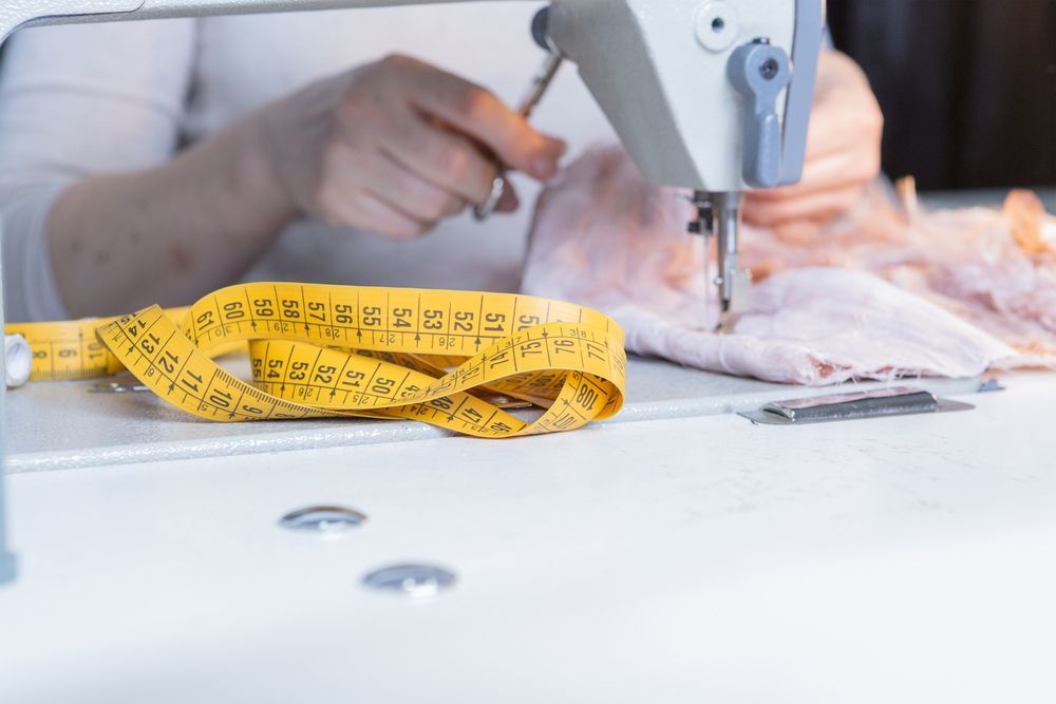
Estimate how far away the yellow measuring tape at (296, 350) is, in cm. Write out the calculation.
Opposite edges: (34, 335), (627, 362)
Physical size ≈ 18.9 cm
Apparent size = √((627 - 34)² + (362 - 335)²) = 594 px
Focal length ≈ 2470 px
Depth = focal length · physical size / apparent size = 2470 · 18.9 / 594 = 78.6 cm
